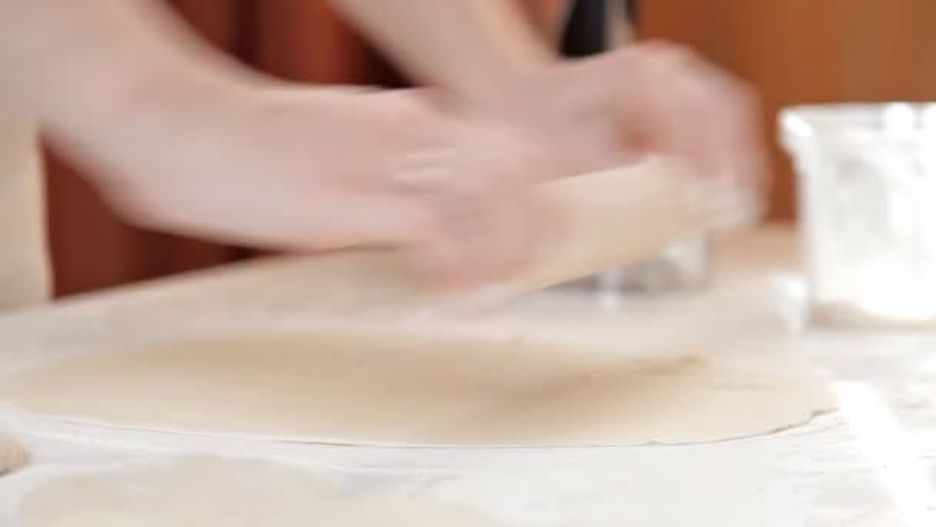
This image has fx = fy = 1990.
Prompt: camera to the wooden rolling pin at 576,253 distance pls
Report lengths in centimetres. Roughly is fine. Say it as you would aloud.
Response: one hundred thirty centimetres

